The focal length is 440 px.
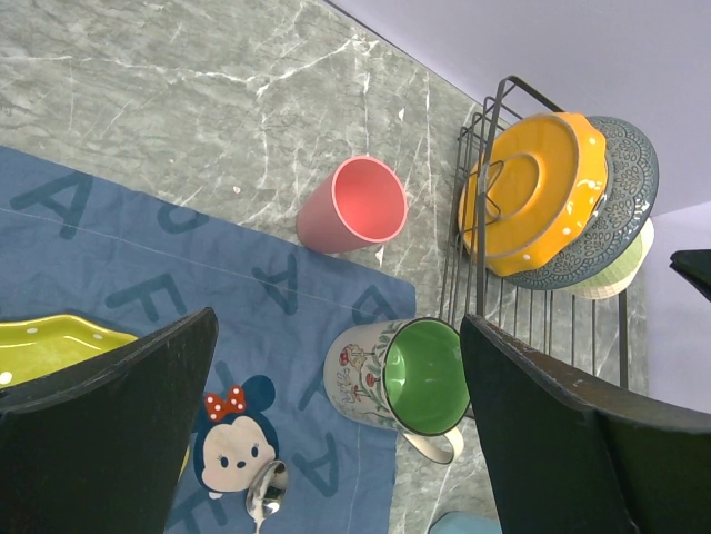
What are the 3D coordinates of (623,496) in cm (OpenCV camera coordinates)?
(3.8, 3.2, 6.1)

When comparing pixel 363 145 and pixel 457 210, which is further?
pixel 457 210

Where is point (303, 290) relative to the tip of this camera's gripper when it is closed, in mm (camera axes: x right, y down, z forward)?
(-45, 4, 295)

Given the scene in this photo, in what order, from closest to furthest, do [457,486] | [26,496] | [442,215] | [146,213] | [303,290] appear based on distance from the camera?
[26,496] < [146,213] < [303,290] < [457,486] < [442,215]

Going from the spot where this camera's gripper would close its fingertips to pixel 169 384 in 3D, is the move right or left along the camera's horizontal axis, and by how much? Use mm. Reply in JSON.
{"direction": "left", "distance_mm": 42}

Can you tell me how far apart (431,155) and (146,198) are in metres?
0.361

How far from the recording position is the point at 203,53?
17.18 inches

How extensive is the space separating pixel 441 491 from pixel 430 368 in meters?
0.165

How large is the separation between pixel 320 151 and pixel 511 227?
0.228 meters

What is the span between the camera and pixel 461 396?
396mm

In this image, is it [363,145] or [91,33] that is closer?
[91,33]

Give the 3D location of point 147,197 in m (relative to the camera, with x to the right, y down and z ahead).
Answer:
(-0.182, -0.064, 0.382)

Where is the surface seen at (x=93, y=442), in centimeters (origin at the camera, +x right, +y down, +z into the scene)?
(-4.9, 3.3, 8.1)

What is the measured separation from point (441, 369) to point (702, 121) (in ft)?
1.867

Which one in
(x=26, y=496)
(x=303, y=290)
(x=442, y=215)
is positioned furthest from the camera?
(x=442, y=215)

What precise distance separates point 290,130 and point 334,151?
0.056m

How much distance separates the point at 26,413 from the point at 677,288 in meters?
0.999

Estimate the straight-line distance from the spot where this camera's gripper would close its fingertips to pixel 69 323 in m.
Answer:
0.269

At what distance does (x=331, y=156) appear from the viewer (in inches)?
19.52

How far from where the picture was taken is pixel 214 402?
375 mm

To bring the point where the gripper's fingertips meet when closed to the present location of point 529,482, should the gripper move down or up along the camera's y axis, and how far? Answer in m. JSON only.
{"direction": "down", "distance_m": 0.026}

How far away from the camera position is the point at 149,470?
4.04 inches

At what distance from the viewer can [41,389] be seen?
0.080 meters

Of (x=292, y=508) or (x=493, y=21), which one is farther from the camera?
(x=493, y=21)

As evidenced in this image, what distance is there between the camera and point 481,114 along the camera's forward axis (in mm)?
652

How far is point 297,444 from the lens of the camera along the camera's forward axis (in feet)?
1.345

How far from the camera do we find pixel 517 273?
0.486 m
